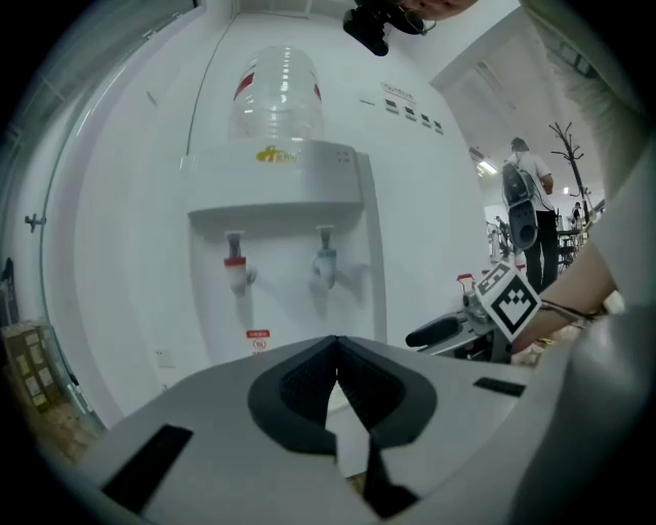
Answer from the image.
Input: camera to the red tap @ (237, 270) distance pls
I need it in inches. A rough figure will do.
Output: roughly 6 inches
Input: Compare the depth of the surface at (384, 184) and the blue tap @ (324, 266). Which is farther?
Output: the surface at (384, 184)
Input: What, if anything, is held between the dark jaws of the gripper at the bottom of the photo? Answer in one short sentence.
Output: The gripper isn't holding anything.
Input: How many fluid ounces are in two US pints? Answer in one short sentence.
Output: Two US pints contain 32 US fluid ounces.
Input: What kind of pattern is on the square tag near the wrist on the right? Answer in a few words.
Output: A black-and-white blocky marker pattern
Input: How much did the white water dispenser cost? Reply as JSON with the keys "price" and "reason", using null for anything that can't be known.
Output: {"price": null, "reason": "The photo can't show what the dispenser cost."}
